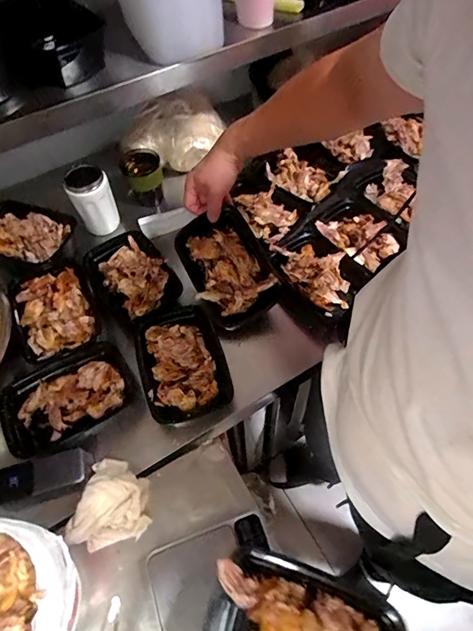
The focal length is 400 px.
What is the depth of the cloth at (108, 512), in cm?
58.4
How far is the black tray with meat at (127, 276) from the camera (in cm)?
79.8
